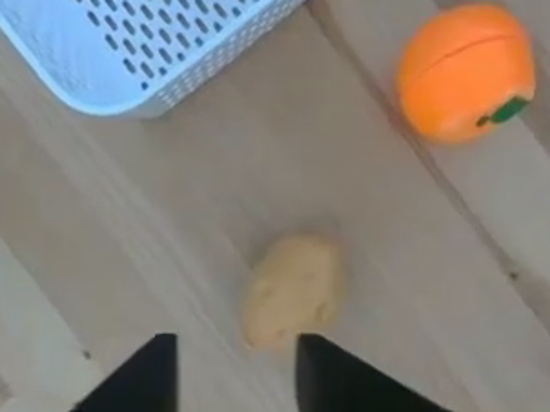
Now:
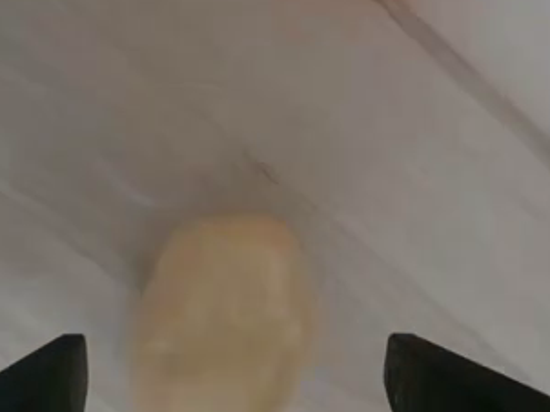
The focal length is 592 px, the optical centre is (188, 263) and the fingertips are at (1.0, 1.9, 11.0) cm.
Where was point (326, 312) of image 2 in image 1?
[357, 317]
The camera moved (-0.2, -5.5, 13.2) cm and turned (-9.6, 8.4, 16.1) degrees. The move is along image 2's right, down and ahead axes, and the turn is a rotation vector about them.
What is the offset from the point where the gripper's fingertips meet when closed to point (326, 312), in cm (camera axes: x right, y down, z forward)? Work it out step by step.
In image 1: (357, 317)
Lens distortion: small
Without the rotation = (357, 317) rotated by (9.6, -8.4, -16.1) degrees = (262, 183)
Parallax in y = 183 - 312 = -129 px
Pixels from centre = 183 - 263 = -80 px
Depth = (focal length * move down - pixels from centre * move ahead) / parallax = (592 * (-5.5) - (-80) * 13.2) / (-129) = (-3256 - (-1056)) / (-129) = -2200 / (-129) = 17.1 cm
Right of the camera = (x - centre x) * depth / focal length = (326 - 188) * 17.1 / 592 = 4.0 cm
Down from the camera = (y - centre y) * depth / focal length = (312 - 263) * 17.1 / 592 = 1.4 cm
Offset = (right, down, depth) - fingertips = (4.0, 1.4, 17.1) - (1.0, 1.9, 11.0) = (3.0, -0.5, 6.1) cm
Between the fingers? no
